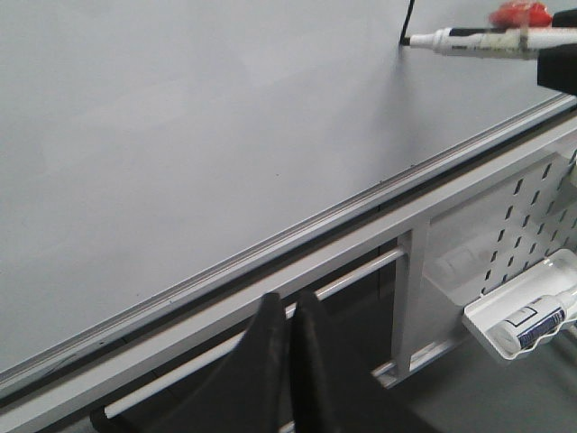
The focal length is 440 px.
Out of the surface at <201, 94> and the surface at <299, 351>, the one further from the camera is the surface at <201, 94>.
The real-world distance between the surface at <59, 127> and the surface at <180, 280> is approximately 13.6 cm.
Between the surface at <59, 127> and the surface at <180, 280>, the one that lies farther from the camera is the surface at <180, 280>.
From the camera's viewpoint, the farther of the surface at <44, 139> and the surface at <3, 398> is the surface at <3, 398>.
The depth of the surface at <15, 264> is 23.2 cm.
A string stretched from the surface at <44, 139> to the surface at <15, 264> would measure 7.6 cm.
